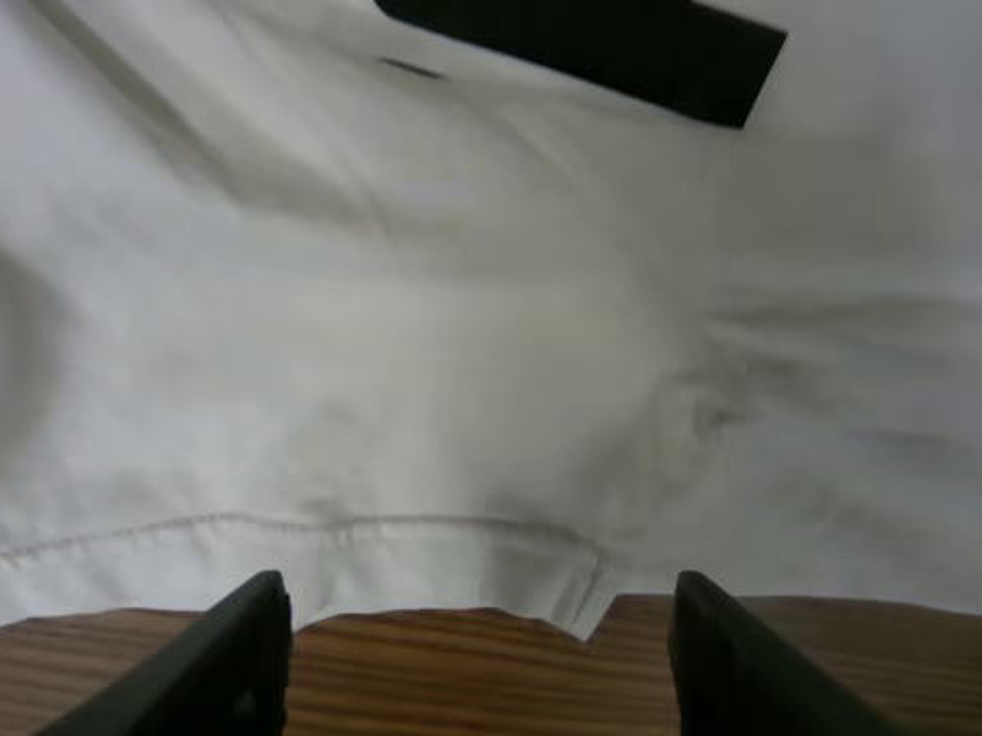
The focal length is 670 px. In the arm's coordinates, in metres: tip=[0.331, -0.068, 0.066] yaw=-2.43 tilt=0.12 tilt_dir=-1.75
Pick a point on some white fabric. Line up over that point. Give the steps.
White fabric: at (473, 338)
Where the gripper would land: (454, 389)
Gap right in the image ≈ 0.005 m
Gap up in the image ≈ 0.013 m
Image right, in the arm's axes = (cos(yaw), sin(yaw)) = (cos(-2.43), sin(-2.43)) = (-0.757, -0.653)
Image up, in the arm's axes = (-sin(yaw), cos(yaw)) = (0.653, -0.757)
Move = gap right × image right + gap up × image up = 0.005 × (-0.757, -0.653) + 0.013 × (0.653, -0.757) = (0.005, -0.013) m
Goal = tip + move = (0.331, -0.068) + (0.005, -0.013) = (0.336, -0.081) m
Distance to move = √(0.005² + (-0.013)²) = 0.014 m
Lined up already (within 0.02 m)? 0.014 < 0.02, so yes
